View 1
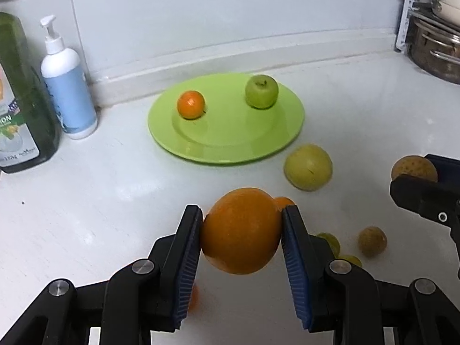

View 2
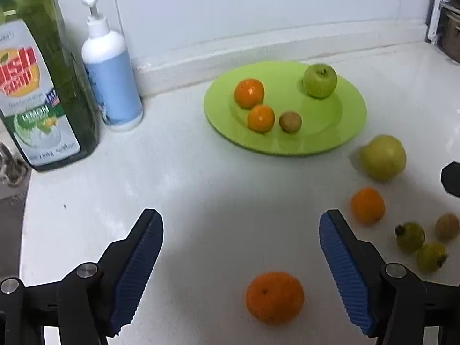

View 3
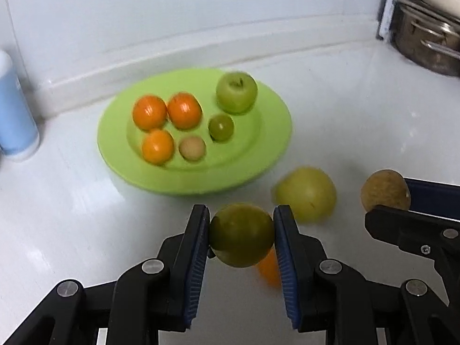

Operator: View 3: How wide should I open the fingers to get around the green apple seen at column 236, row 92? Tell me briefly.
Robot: Somewhere near 1.9 inches.
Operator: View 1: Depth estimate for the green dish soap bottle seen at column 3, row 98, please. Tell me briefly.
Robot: Maybe 10.5 inches.
